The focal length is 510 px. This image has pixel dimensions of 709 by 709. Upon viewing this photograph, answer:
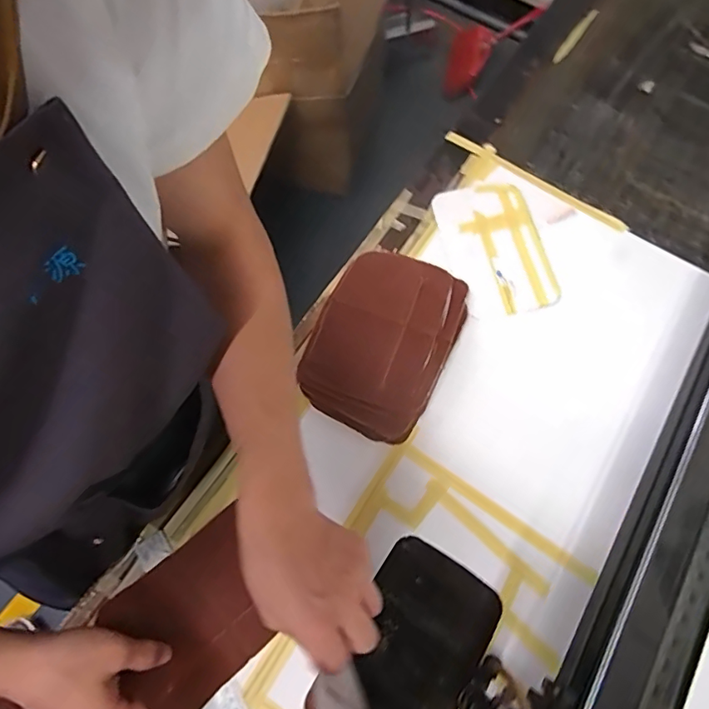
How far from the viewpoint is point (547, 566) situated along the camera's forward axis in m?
0.535

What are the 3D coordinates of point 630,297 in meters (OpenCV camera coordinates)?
(0.360, -0.075, 0.642)

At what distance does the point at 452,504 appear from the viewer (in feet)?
1.847

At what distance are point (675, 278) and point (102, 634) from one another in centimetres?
74.6

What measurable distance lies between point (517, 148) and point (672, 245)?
25.8 centimetres

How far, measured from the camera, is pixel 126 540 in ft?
1.706

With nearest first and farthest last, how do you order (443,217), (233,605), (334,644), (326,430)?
(334,644) < (233,605) < (326,430) < (443,217)

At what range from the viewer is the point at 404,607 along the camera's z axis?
53.1 centimetres

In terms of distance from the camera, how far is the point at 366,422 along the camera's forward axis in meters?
0.581

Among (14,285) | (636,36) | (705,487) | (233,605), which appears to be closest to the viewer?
(14,285)

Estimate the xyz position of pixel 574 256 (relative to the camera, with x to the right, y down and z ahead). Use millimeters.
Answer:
(299, -133, 671)

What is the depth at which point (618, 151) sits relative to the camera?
0.734 meters

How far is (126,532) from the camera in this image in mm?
513

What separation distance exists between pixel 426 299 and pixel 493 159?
0.880 feet

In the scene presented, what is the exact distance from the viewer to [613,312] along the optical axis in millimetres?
637

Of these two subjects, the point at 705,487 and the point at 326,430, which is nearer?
the point at 705,487

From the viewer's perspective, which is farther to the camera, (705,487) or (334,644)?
(705,487)

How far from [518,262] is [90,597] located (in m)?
0.618

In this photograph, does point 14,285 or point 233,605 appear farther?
point 233,605

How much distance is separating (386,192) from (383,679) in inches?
45.86

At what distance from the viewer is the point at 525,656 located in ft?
1.659

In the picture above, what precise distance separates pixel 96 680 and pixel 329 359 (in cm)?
35.7

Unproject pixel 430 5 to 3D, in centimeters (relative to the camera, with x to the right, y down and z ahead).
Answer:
(27.3, -123.1, 177.3)
